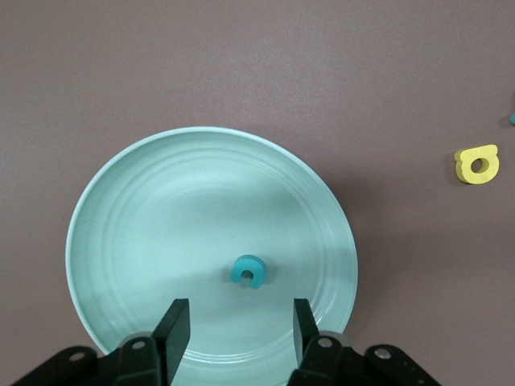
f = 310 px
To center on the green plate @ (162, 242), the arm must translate left.
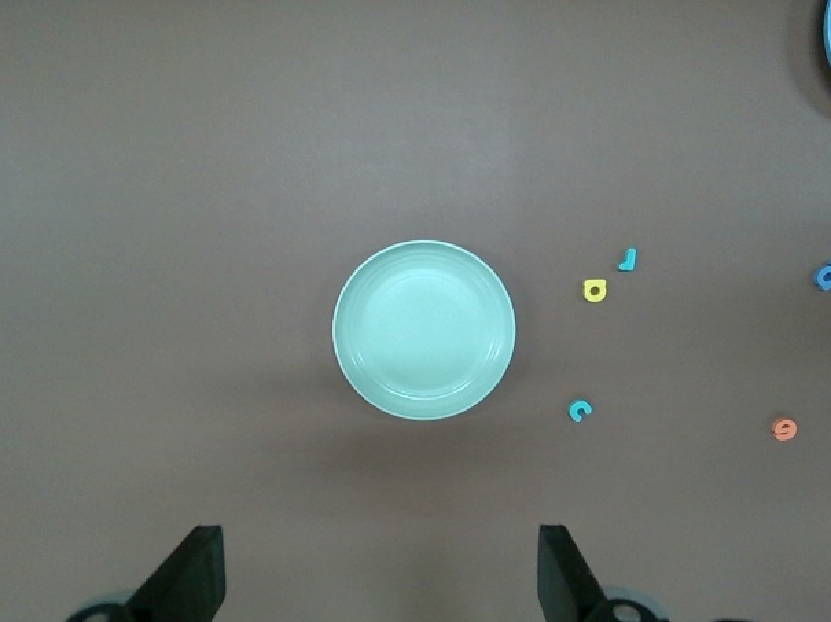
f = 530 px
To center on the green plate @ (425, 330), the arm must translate right.
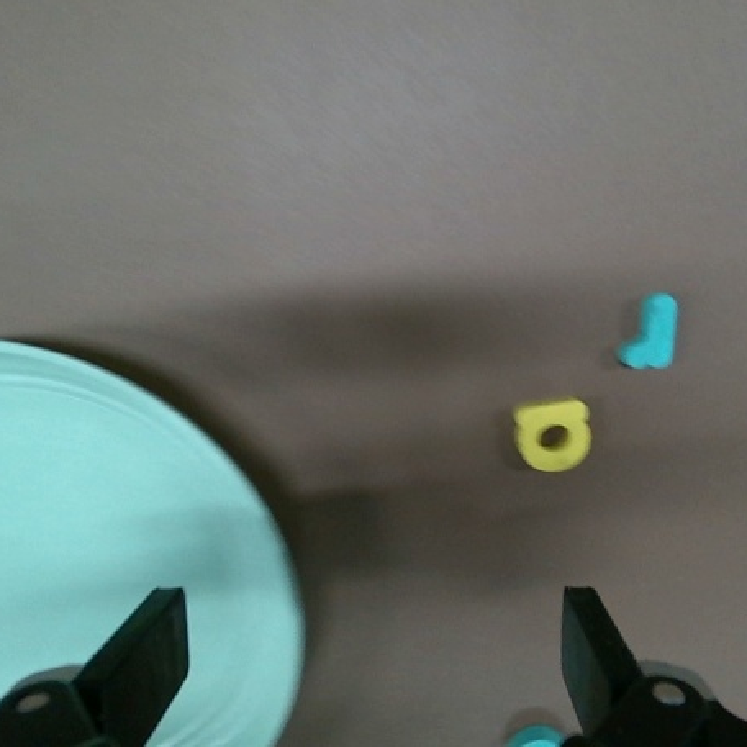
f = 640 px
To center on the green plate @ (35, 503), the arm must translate left.
